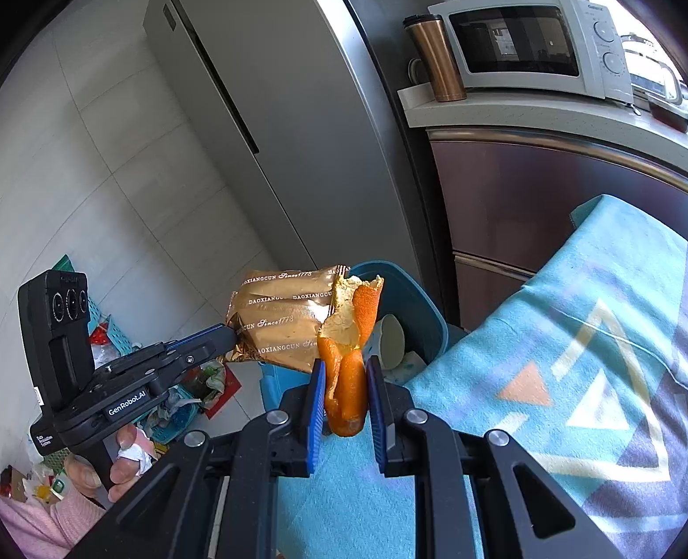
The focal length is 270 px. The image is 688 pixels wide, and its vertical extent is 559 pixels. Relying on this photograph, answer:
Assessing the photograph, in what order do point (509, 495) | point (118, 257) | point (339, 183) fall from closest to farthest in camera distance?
point (509, 495)
point (339, 183)
point (118, 257)

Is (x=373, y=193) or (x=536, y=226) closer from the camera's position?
(x=536, y=226)

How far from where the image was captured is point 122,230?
859mm

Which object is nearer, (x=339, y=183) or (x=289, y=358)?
(x=289, y=358)

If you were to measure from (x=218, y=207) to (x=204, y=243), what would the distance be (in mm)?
180

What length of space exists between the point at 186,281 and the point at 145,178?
0.531 meters

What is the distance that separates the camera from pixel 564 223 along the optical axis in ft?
1.229

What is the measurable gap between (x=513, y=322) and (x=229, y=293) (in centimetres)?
135.0

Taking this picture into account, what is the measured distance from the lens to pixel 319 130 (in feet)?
1.779

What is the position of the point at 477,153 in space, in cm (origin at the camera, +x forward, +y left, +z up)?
(43.0, -25.2, 24.4)

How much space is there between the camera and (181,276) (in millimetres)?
1111

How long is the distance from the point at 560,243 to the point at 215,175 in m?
1.301

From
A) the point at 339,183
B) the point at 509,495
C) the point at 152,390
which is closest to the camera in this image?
the point at 509,495

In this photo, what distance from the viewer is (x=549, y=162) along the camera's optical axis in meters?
0.330

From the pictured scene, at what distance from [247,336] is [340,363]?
0.299 feet

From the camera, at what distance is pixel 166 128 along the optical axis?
2.824 feet

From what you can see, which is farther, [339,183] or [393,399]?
[339,183]

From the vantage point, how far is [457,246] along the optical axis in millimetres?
641

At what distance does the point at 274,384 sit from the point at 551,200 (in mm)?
531

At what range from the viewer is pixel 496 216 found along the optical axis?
49.6 centimetres

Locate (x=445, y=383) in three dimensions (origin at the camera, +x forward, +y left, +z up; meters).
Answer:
(0.148, -0.062, -0.062)

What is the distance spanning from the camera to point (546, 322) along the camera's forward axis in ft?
0.472

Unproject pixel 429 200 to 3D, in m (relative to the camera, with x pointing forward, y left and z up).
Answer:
(0.605, -0.202, 0.192)
